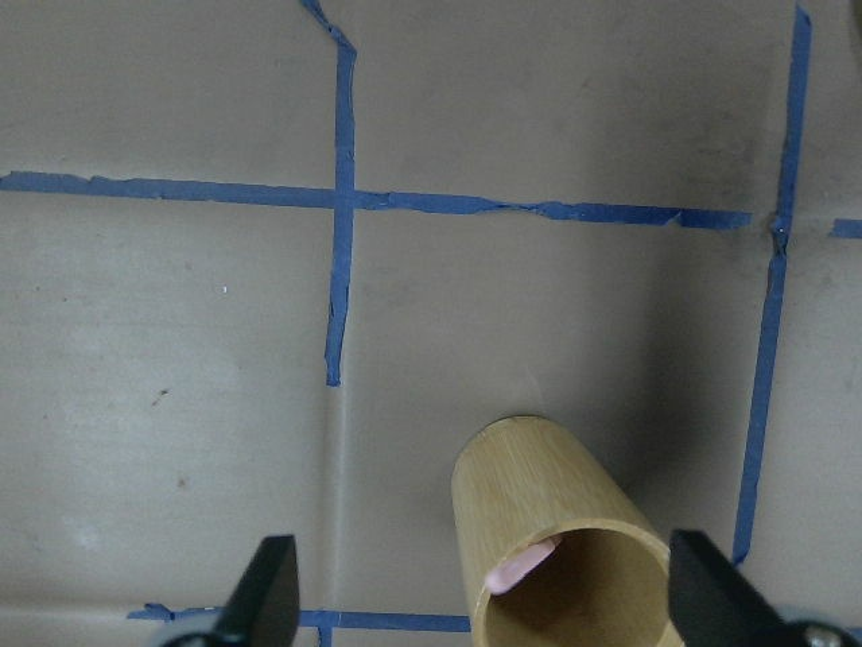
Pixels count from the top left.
(1) Say whether the wooden cup is left of the gripper. Answer yes or no.
Solution: No
(2) Along the line the hand is pointing, how far ahead of the fingertips does the wooden cup lie?
Solution: Looks like 0.102 metres.
